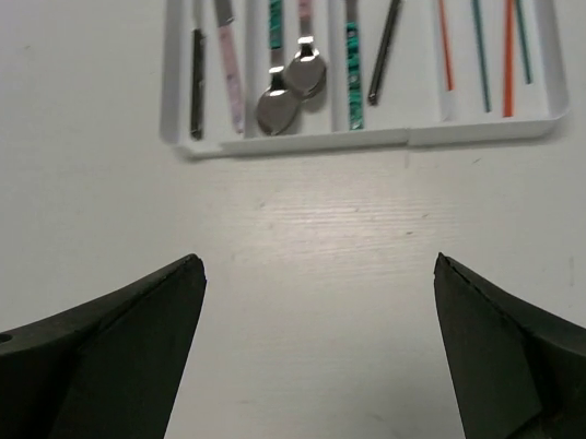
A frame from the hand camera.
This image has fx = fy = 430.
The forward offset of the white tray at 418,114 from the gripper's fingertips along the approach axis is 25 cm.
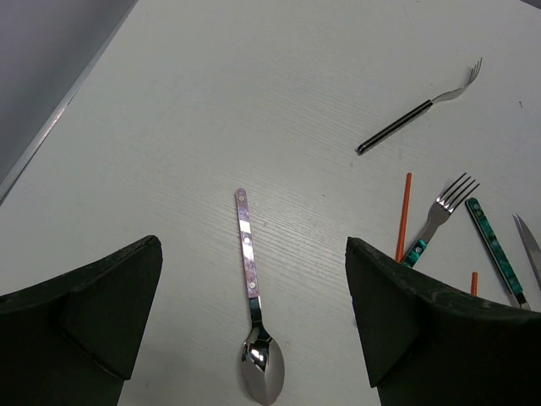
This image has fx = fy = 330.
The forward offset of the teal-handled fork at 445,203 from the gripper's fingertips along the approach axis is 17 cm.
